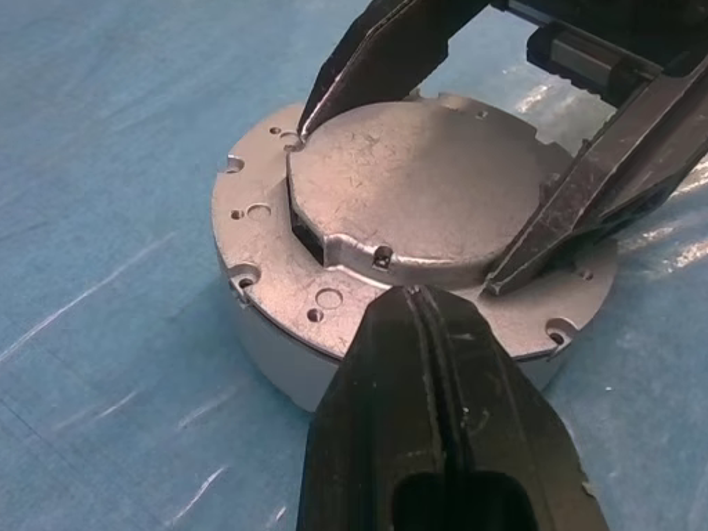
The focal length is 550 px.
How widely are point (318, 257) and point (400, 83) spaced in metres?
0.063

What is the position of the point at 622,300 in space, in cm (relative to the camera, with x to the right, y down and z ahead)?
(7.7, 1.0, 15.6)

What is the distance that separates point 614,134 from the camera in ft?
0.367

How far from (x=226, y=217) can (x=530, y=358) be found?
0.075 metres

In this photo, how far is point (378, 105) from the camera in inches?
5.84

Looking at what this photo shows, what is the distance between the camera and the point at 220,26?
0.266 meters

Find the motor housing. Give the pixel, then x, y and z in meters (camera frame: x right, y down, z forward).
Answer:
[268, 282], at (-0.018, 0.004, 0.119)

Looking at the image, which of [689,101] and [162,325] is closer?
[689,101]

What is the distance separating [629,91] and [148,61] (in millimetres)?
201

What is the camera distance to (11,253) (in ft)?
0.558

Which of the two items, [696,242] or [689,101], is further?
[696,242]

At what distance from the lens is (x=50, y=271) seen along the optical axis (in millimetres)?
165

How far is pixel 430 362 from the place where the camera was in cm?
7.3

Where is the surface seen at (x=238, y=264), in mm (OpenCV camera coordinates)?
(-26, 0, 121)

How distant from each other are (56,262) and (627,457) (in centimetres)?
16.8

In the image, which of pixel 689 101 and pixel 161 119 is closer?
pixel 689 101

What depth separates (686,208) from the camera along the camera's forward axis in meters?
0.180

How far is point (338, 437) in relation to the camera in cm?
6.5
